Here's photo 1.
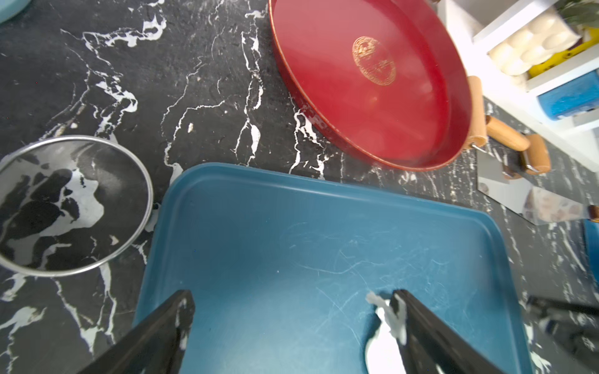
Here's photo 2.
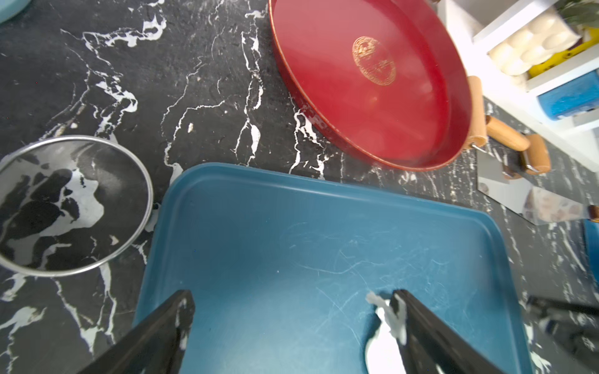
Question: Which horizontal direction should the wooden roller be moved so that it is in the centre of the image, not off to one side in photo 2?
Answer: left

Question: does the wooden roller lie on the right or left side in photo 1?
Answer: right

